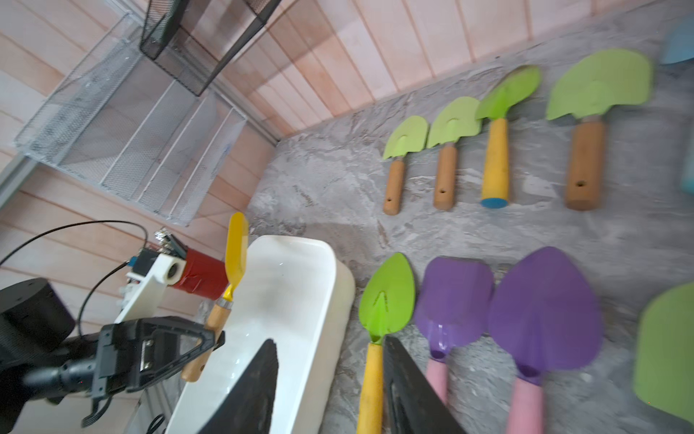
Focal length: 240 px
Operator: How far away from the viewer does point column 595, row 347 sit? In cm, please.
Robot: 17
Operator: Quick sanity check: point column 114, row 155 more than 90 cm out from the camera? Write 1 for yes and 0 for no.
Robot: 0
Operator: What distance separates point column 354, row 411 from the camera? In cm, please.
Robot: 28
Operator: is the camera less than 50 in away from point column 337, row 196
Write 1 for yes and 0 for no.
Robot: 1
